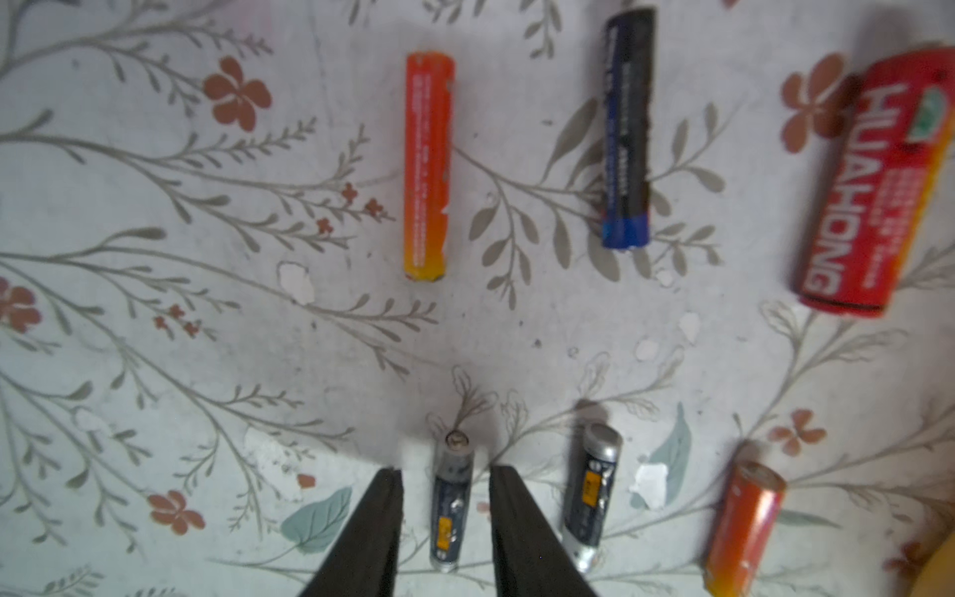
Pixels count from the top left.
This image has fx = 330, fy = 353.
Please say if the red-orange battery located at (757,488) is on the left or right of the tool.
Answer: right
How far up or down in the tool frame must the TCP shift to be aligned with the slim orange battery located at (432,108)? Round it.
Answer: up by 9 cm
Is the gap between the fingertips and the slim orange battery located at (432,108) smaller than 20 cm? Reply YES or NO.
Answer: YES
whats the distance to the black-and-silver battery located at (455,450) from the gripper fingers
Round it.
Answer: approx. 1 cm
